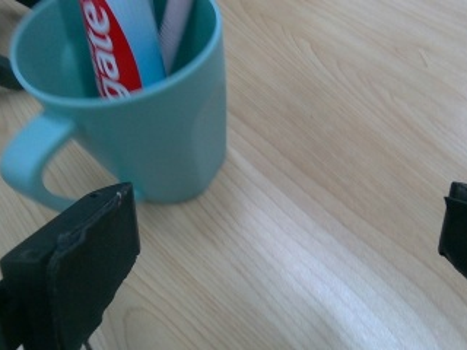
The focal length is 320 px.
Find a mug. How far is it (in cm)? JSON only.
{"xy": [133, 110], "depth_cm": 12.4}
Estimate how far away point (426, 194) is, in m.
0.205
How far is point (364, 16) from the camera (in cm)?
30.0
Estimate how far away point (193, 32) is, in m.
0.165
